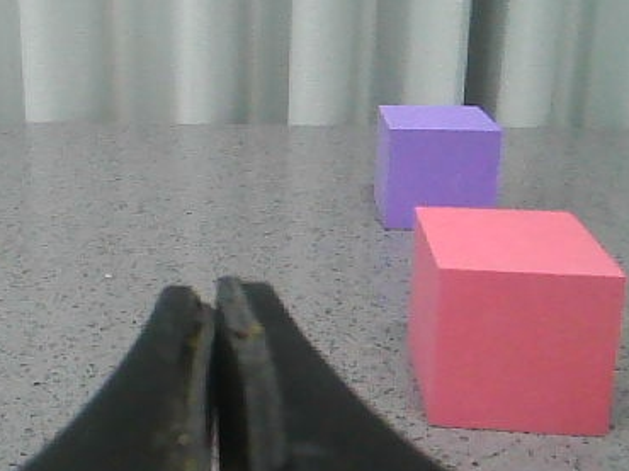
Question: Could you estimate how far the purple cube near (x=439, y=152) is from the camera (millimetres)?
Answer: ~467 millimetres

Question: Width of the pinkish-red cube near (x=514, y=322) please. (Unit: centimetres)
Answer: ~7.4 centimetres

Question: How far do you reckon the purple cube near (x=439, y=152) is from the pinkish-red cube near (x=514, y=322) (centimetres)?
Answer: ~19.4 centimetres

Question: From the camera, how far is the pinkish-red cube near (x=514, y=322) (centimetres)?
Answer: ~28.3 centimetres

